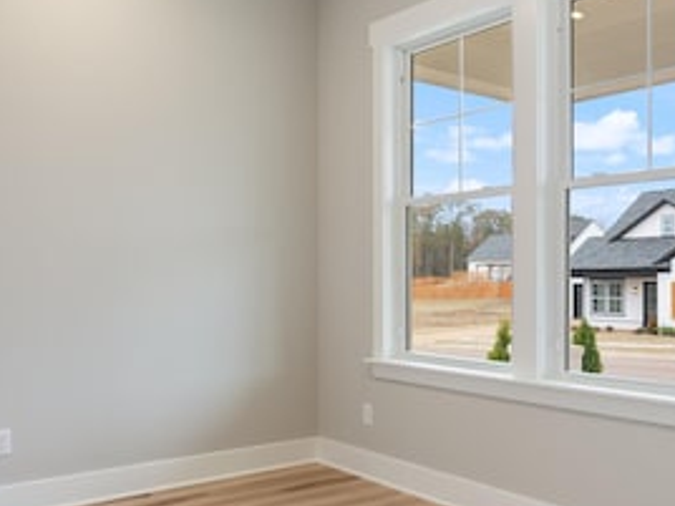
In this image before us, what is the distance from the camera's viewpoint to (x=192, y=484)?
4.11 metres

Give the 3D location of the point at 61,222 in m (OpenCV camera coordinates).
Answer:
(-1.36, -0.15, 3.76)

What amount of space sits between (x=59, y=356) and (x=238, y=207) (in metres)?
1.29

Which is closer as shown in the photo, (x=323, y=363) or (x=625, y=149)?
(x=625, y=149)

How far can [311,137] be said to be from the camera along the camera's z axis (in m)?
4.75

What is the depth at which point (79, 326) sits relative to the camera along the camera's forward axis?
12.5 ft

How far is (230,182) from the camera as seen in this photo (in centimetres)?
439

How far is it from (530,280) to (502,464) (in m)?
0.86

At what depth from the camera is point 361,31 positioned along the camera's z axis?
14.7 feet

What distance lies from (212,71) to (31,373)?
6.21ft

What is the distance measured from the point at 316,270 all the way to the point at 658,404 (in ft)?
7.56

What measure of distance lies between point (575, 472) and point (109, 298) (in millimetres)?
2368

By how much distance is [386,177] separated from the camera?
14.3ft

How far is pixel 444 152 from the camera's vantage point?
4.15 meters

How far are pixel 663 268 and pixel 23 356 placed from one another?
2.88m

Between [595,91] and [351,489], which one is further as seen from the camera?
[351,489]

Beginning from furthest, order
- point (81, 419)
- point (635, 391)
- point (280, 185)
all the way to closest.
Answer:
1. point (280, 185)
2. point (81, 419)
3. point (635, 391)

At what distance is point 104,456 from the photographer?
3.88 metres

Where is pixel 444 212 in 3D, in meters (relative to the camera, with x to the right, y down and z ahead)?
(0.57, -0.21, 4.14)

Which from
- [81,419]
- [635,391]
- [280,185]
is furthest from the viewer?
[280,185]

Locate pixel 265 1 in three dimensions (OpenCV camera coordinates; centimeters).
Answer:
(-43, -149, 456)

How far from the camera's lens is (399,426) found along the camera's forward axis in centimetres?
417
